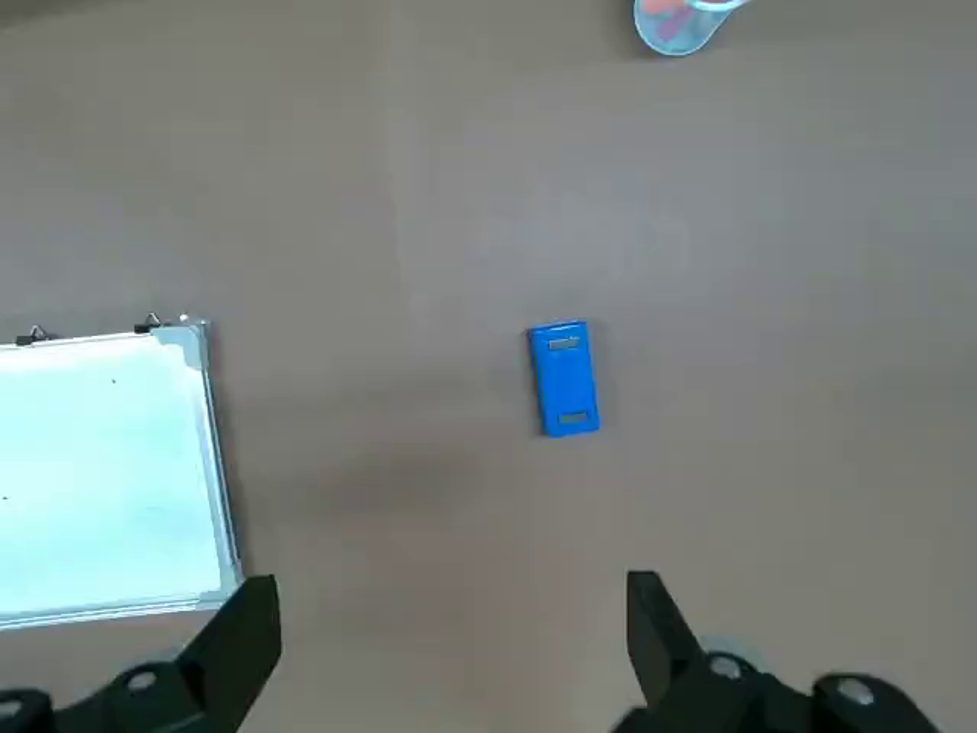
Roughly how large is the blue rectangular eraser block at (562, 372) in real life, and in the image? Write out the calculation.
Physical size ≈ 10.9 cm
Opposite edges: (556, 324), (572, 434)
Size in the image = √((572 - 556)² + (434 - 324)²) = 111 px
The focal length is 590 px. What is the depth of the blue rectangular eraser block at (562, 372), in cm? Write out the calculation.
Distance from the camera = focal length × physical size / size in the image = 590 × 10.9 / 111 = 57.9 cm
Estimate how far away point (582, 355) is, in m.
0.57
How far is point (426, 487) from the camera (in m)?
0.61
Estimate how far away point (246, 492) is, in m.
0.61
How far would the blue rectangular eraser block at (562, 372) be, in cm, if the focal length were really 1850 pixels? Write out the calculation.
Distance from the camera = focal length × physical size / size in the image = 1850 × 10.9 / 111 = 181.7 cm
